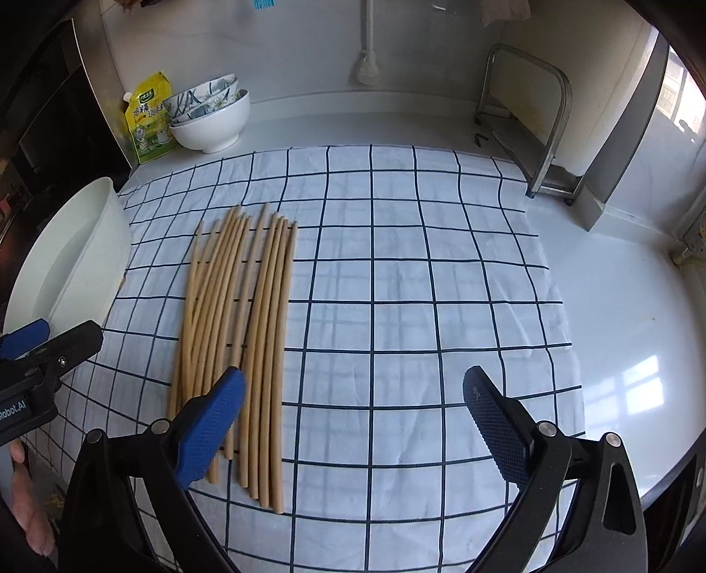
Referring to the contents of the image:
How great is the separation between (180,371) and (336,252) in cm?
16.2

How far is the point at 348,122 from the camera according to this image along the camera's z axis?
0.36 m

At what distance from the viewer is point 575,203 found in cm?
25.4

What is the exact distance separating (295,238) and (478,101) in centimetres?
40.6

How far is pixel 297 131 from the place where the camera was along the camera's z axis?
35.4 cm

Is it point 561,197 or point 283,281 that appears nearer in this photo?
point 283,281

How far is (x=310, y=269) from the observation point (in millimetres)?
220

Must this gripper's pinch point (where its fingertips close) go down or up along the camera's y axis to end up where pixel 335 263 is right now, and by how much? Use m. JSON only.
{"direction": "up", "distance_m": 0.067}

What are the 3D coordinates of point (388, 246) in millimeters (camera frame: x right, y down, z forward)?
(30, -47, 228)

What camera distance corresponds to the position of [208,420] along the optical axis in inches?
2.97

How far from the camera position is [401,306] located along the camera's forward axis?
0.656 ft

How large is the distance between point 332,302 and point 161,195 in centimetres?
30.4

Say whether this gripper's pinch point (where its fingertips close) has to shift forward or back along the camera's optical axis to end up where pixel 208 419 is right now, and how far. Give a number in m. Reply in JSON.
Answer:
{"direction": "back", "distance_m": 0.054}

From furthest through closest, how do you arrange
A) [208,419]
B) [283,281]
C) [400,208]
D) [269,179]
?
[269,179] > [400,208] > [283,281] > [208,419]

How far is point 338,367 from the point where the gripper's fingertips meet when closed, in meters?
0.05

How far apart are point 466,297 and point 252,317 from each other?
6.50 inches

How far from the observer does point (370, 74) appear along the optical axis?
311mm

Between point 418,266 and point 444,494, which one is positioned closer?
point 444,494

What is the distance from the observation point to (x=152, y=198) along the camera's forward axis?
288 millimetres

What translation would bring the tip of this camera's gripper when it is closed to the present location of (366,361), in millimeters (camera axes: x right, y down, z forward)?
(7, 4, 52)

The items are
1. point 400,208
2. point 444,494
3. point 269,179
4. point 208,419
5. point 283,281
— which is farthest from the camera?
point 269,179

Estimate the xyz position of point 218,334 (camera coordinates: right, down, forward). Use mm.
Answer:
(-105, 26, 190)

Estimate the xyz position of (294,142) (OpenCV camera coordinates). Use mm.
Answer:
(-86, -229, 336)

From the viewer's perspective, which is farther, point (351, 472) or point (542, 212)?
point (542, 212)

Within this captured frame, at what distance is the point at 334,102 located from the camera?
364 mm

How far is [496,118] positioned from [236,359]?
1.670 feet

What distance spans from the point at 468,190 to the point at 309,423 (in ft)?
0.87
